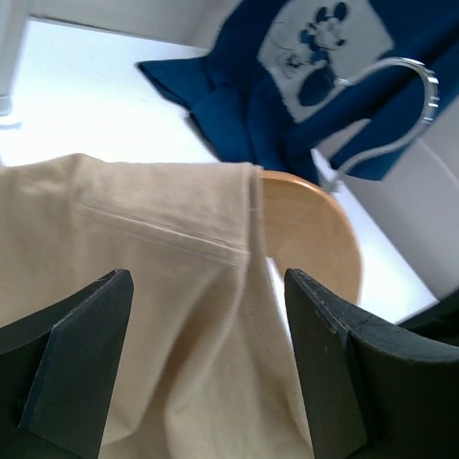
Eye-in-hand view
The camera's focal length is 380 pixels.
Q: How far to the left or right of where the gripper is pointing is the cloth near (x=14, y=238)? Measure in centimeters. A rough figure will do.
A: left: 11
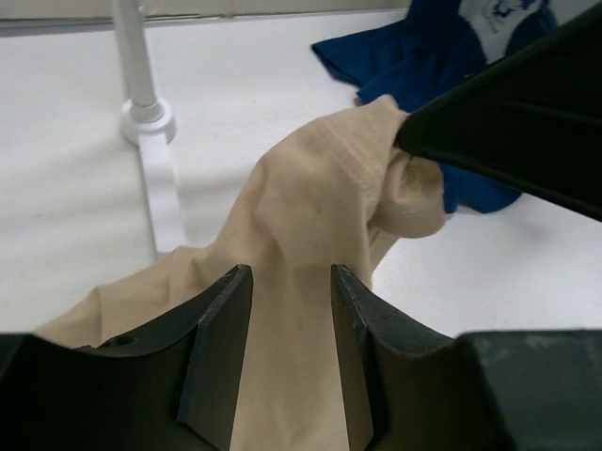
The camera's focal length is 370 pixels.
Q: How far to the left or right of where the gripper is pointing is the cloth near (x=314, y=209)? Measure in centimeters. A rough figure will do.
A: right: 1
